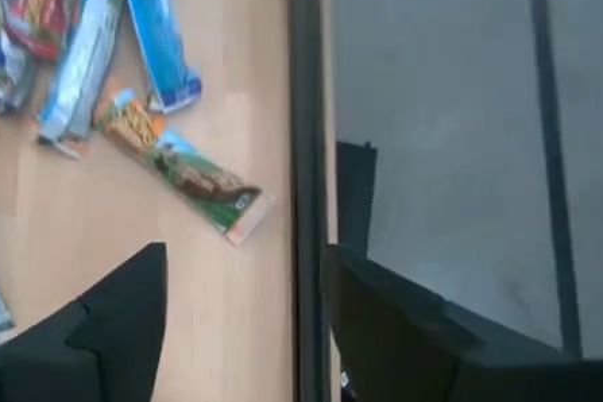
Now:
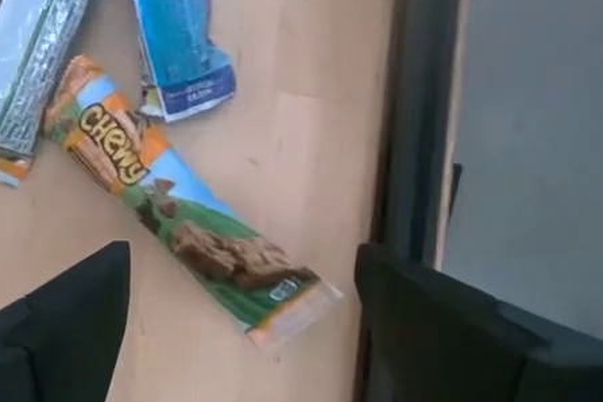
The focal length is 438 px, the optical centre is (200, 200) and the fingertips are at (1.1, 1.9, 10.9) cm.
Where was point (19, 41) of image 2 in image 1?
[79, 72]
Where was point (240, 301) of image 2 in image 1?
[218, 211]
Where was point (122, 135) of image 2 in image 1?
[142, 119]
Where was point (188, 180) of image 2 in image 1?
[181, 142]
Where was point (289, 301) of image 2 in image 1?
[246, 208]
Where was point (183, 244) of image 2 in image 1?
[182, 178]
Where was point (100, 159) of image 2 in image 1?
[131, 134]
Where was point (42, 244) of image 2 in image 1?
[96, 193]
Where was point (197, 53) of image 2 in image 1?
[179, 71]
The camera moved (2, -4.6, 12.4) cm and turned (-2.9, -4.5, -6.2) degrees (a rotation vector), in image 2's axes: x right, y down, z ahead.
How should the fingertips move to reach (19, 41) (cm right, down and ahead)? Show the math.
Match in image 1: (79, 72)
Lens distortion: small
Without the rotation = (79, 72) rotated by (2.9, 4.5, 6.2) degrees = (129, 39)
Disparity in x = 129 - 19 = 110 px
Pixels from centre = 129 - 200 = -71 px
Depth = (focal length · move right - pixels from centre · move ahead) / disparity = (438 · 2 - (-71) · 12.4) / 110 = (876 - (-880.4)) / 110 = 1756.4 / 110 = 16.0 cm
Right of the camera = (x - centre x) · depth / focal length = (19 - 200) · 16.0 / 438 = -6.6 cm
Down from the camera = (y - centre y) · depth / focal length = (41 - 200) · 16.0 / 438 = -5.8 cm
Offset = (right, down, depth) - fingertips = (-6.6, -5.8, 16.0) - (1.1, 1.9, 10.9) = (-7.7, -7.7, 5.1) cm
Between the fingers? no
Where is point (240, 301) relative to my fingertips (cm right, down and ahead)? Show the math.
Match in image 1: (218, 211)
Lens distortion: small
Without the rotation = (218, 211) rotated by (2.9, 4.5, 6.2) degrees = (252, 193)
Disparity in y = 193 - 301 = -108 px
Pixels from centre = 193 - 200 = -7 px
Depth = (focal length · move down - pixels from centre · move ahead) / disparity = (438 · (-4.6) - (-7) · 12.4) / (-108) = (-2014.8 - (-86.8)) / (-108) = -1928 / (-108) = 17.9 cm
Right of the camera = (x - centre x) · depth / focal length = (240 - 200) · 17.9 / 438 = 1.6 cm
Down from the camera = (y - centre y) · depth / focal length = (301 - 200) · 17.9 / 438 = 4.1 cm
Offset = (right, down, depth) - fingertips = (1.6, 4.1, 17.9) - (1.1, 1.9, 10.9) = (0.5, 2.2, 7.0) cm
Between the fingers? no
